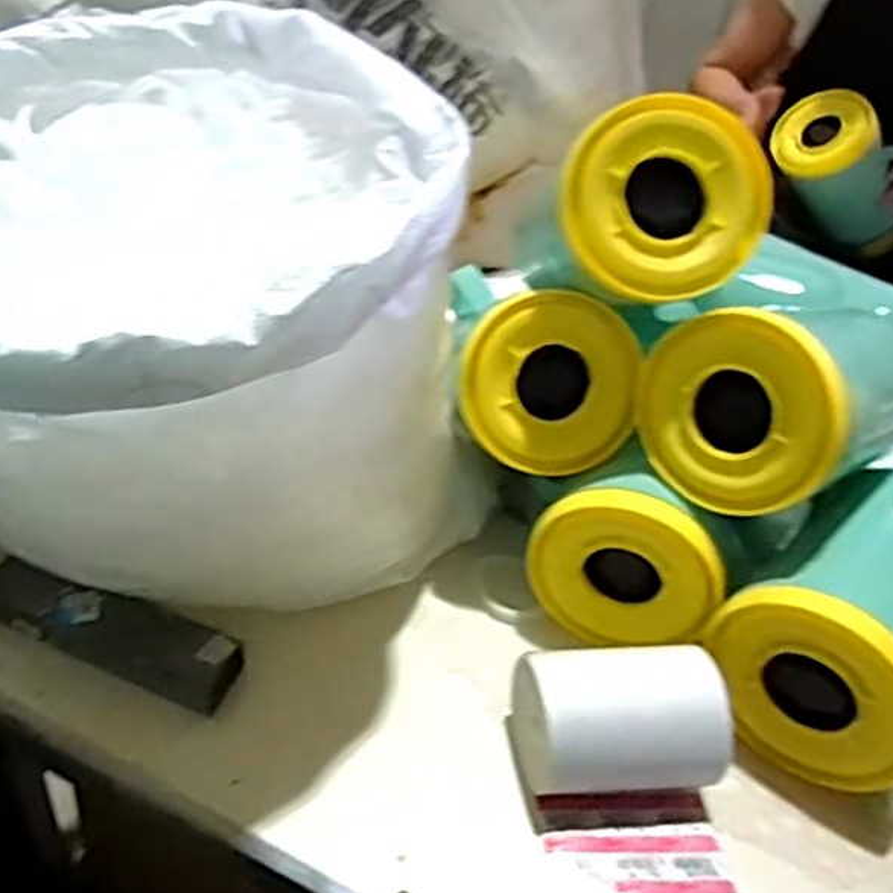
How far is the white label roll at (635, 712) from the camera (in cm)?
54.4
